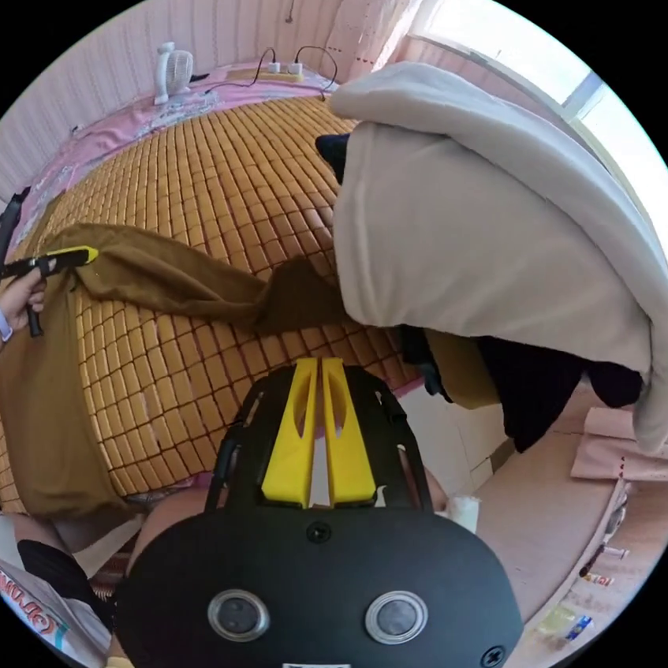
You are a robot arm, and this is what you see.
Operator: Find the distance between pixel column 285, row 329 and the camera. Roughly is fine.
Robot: I'd say 10 inches.
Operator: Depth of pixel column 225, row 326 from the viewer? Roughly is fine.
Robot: I'd estimate 9 inches.
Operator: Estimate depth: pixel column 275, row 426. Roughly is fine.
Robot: 3 inches from the camera.
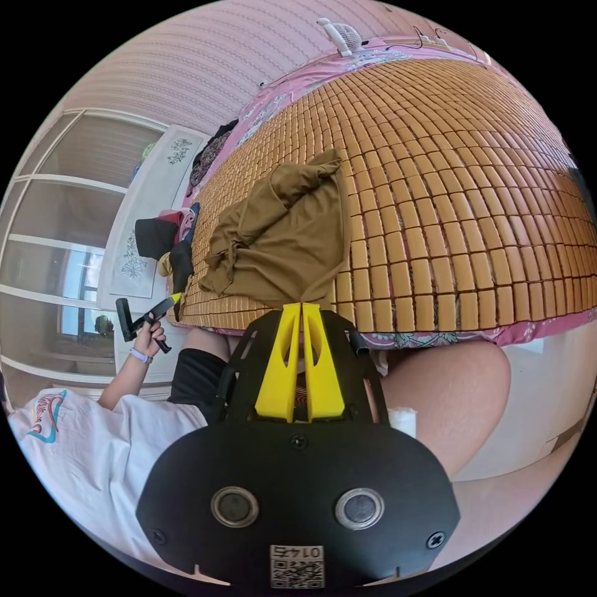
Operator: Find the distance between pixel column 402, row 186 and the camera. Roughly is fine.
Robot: I'd say 7 inches.
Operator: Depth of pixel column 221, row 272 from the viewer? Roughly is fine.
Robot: I'd estimate 17 inches.
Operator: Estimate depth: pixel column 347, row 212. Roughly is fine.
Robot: 9 inches from the camera.
